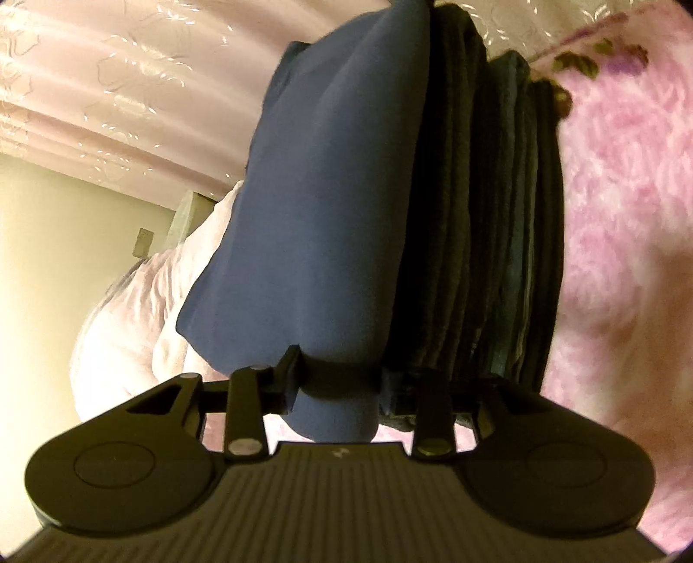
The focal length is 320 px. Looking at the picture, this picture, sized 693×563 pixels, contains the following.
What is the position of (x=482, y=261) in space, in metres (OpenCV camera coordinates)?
(0.086, -0.011, 0.186)

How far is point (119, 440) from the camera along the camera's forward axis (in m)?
0.053

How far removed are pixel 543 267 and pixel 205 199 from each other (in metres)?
1.384

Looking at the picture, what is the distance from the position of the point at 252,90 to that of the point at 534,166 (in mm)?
940

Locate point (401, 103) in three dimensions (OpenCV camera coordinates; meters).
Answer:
(0.024, -0.071, 0.116)

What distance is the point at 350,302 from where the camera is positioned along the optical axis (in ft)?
0.398

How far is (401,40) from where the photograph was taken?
0.381 ft

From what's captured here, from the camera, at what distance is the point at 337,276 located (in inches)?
4.85

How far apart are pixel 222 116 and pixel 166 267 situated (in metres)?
0.548

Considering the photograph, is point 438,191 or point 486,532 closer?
point 486,532

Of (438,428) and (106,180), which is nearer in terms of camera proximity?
(438,428)

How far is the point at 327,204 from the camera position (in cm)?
12.5

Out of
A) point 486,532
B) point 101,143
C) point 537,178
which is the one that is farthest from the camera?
point 101,143

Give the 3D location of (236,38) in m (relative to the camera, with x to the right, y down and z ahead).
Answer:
(-0.284, -0.652, 0.665)

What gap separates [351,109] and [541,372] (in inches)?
8.92

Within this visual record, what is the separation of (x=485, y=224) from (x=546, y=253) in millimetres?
73

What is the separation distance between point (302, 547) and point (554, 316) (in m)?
0.249

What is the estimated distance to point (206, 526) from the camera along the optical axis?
0.038m

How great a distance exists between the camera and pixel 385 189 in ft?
0.386

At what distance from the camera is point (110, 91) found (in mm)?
758

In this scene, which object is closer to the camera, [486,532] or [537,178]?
[486,532]

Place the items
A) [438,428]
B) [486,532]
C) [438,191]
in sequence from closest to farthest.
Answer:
1. [486,532]
2. [438,428]
3. [438,191]

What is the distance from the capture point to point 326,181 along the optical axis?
12.6 centimetres
